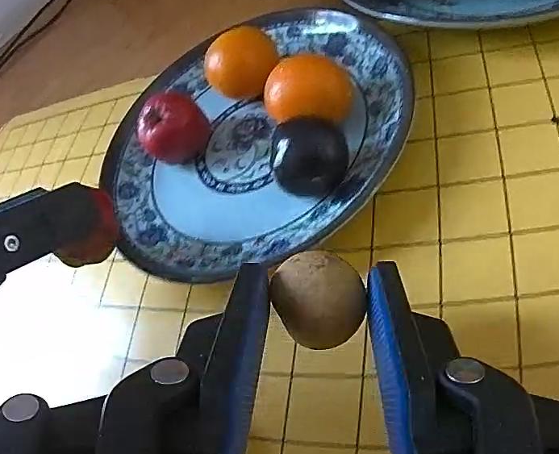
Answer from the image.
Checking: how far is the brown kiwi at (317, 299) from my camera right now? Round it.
12 cm
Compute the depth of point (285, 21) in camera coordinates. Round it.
24 cm
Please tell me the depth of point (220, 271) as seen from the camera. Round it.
18 cm
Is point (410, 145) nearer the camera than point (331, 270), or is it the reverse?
Point (331, 270)
